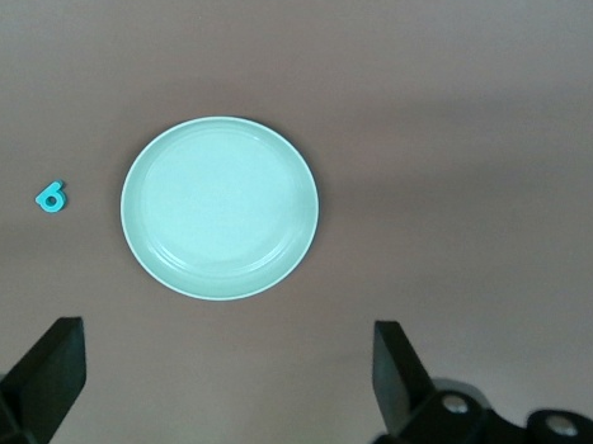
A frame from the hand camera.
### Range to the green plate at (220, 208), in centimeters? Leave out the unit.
51.5

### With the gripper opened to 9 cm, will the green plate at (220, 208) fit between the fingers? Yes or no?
No.

